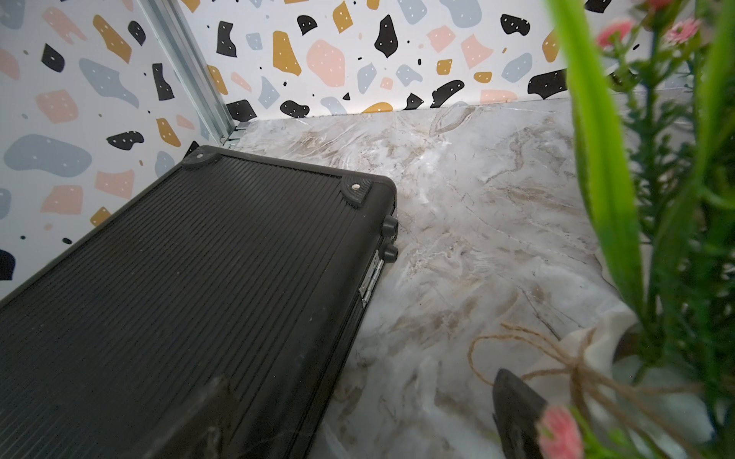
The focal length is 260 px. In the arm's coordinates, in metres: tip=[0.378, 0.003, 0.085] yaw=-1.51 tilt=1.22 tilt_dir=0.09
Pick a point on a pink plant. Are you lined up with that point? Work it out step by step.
Pink plant: pixel (560, 438)
Spot straight below the gripper: (375, 423)
Error right in the picture ≈ 0.051 m
Error up in the picture ≈ -0.019 m
Picture right, in the arm's axes = (cos(yaw), sin(yaw)) = (cos(-1.51), sin(-1.51)) = (0.061, -0.998)
Picture up, in the arm's axes = (-sin(yaw), cos(yaw)) = (0.998, 0.061)
Move = error right * picture right + error up * picture up = 0.051 * (0.061, -0.998) + (-0.019) * (0.998, 0.061) = (-0.016, -0.052) m
New position = tip + move = (0.378, 0.003) + (-0.016, -0.052) = (0.362, -0.049) m
Length of the move = sqrt((-0.016)^2 + (-0.052)^2) = 0.054 m
Lined up (within 0.02 m)? 0.054 >= 0.02, so no
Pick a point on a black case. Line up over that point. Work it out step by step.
Black case: pixel (177, 337)
Spot straight below the gripper: (375, 423)
Error right in the picture ≈ -0.099 m
Error up in the picture ≈ 0.027 m
Picture right, in the arm's axes = (cos(yaw), sin(yaw)) = (cos(-1.51), sin(-1.51)) = (0.061, -0.998)
Picture up, in the arm's axes = (-sin(yaw), cos(yaw)) = (0.998, 0.061)
Move = error right * picture right + error up * picture up = -0.099 * (0.061, -0.998) + 0.027 * (0.998, 0.061) = (0.021, 0.100) m
New position = tip + move = (0.378, 0.003) + (0.021, 0.100) = (0.399, 0.103) m
Length of the move = sqrt(0.021^2 + 0.100^2) = 0.102 m
Lined up already (within 0.02 m)? 0.102 >= 0.02, so no
